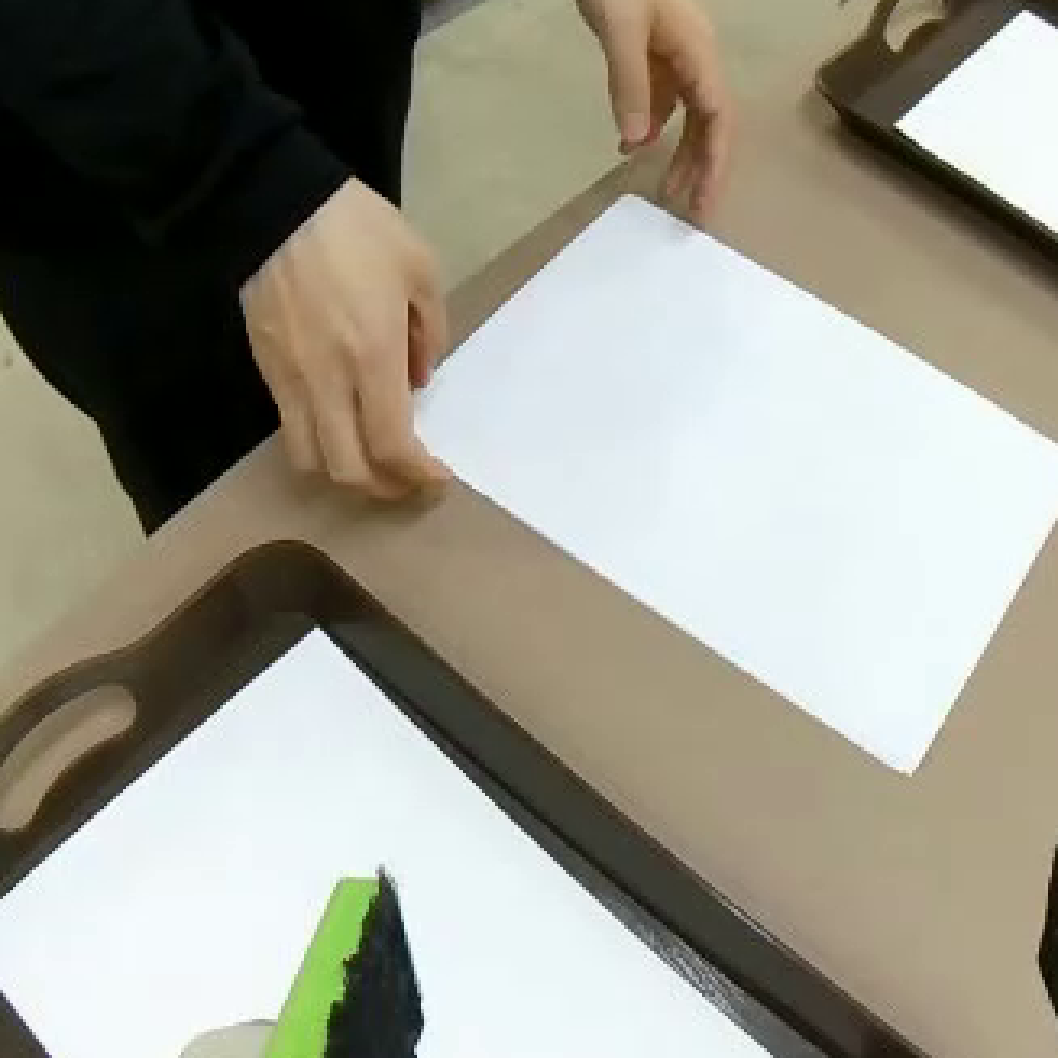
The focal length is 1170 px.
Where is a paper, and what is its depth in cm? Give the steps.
Location: (829, 509)
Edges: (510, 301), (999, 622)
Span in pixels = √((999 - 510)² + (622 - 301)²) = 585 px
Actual span ≈ 30.0 cm
Distance from the camera = focal length · actual span / span in pixels = 1170 · 30.0 / 585 = 60.0 cm
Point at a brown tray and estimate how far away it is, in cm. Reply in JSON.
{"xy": [878, 79], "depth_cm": 72.8}
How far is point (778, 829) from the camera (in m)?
0.48
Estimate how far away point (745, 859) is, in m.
0.48
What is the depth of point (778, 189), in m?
0.67
